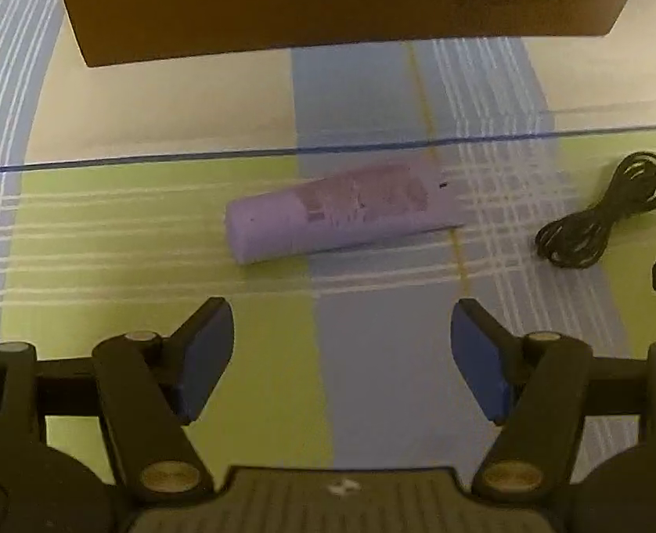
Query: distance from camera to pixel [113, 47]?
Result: 29 cm.
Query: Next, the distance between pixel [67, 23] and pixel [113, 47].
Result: 6 cm.
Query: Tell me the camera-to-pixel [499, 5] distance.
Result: 30 cm.
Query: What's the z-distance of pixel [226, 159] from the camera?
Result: 29 cm.
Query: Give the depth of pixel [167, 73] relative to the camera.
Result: 30 cm.
